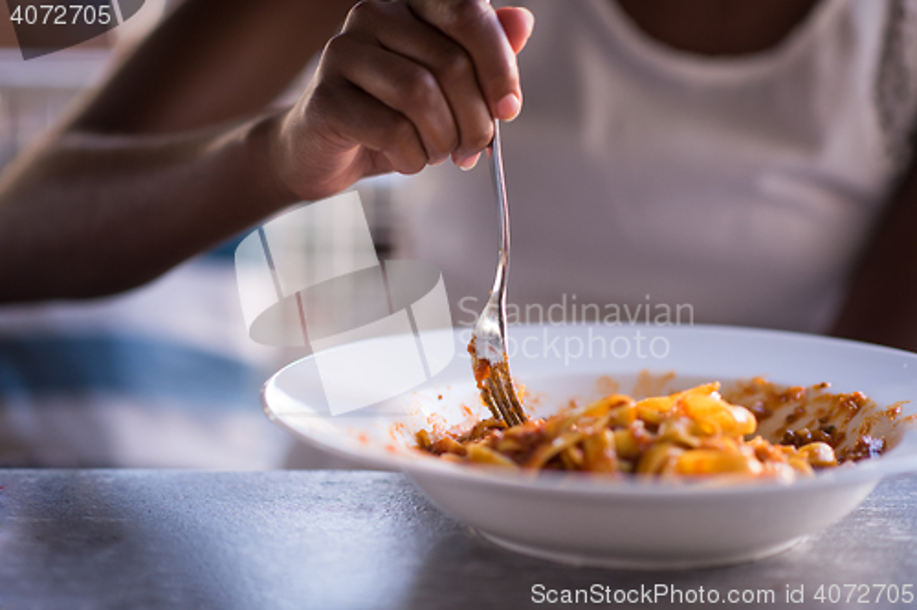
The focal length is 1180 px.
What is the direct line distance between the fork tines at (x=503, y=396) and the metal fork at (x=494, y=312) in cm? Number only.
Answer: 3.3
closer to camera: the fork tines at (x=503, y=396) or pixel (x=857, y=306)?
Answer: fork tines at (x=503, y=396)
the depth at the metal fork at (x=494, y=312) in cm? Number only.
Answer: 46.1
Tell me: the fork handle at (x=501, y=215) or pixel (x=758, y=8), which is nearer the camera?
Answer: fork handle at (x=501, y=215)
What distance separates pixel (x=866, y=198) from the fork handle at (x=501, y=215) in cm? Number only.
Answer: 30.3
